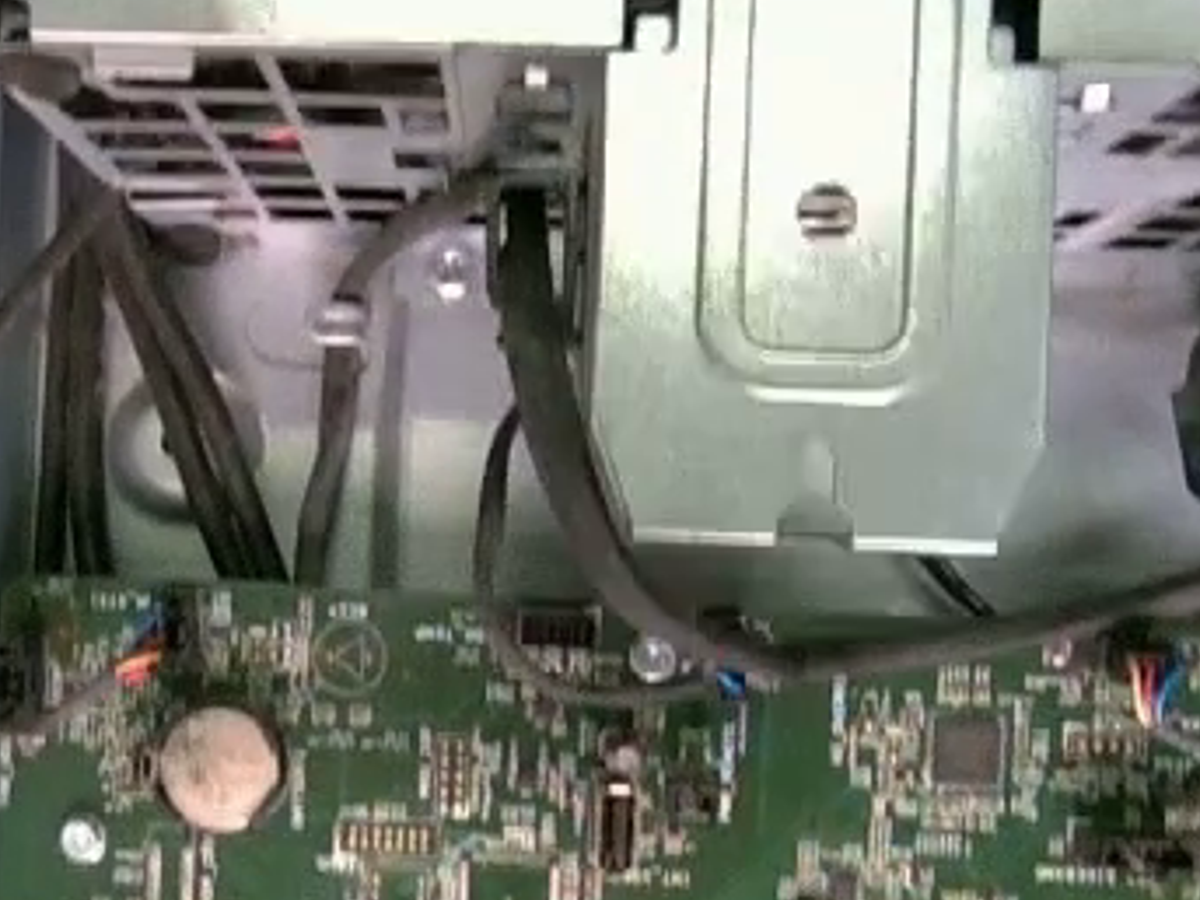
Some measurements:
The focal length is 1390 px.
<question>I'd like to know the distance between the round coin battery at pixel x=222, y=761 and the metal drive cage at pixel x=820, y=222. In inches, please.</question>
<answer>The metal drive cage at pixel x=820, y=222 lies at a distance from the round coin battery at pixel x=222, y=761 of about 5.1 in.</answer>
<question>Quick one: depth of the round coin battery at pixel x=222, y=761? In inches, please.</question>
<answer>The round coin battery at pixel x=222, y=761 appears at a camera distance of 8.9 in.</answer>
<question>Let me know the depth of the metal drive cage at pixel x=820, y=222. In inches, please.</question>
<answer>The distance between the lens and the metal drive cage at pixel x=820, y=222 is 5.8 in.</answer>
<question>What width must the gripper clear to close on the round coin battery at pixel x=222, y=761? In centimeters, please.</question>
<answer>The round coin battery at pixel x=222, y=761 is approximately 2.0 cm in width.</answer>
